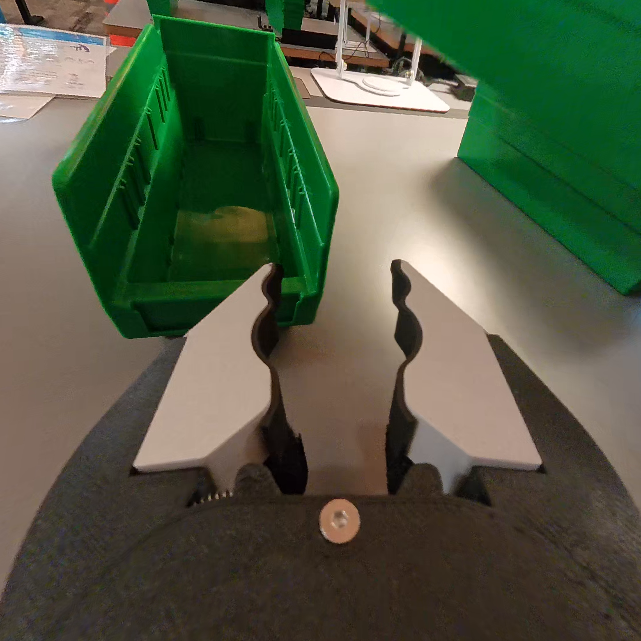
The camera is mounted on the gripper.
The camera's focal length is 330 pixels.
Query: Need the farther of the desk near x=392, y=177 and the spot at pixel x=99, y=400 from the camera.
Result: desk near x=392, y=177
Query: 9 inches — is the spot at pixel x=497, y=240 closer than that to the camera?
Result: No
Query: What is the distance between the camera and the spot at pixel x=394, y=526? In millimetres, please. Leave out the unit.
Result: 51
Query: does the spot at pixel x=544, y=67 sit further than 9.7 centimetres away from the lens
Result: Yes
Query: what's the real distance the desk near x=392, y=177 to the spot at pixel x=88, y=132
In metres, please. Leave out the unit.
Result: 0.300
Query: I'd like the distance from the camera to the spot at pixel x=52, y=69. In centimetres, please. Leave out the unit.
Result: 41.3
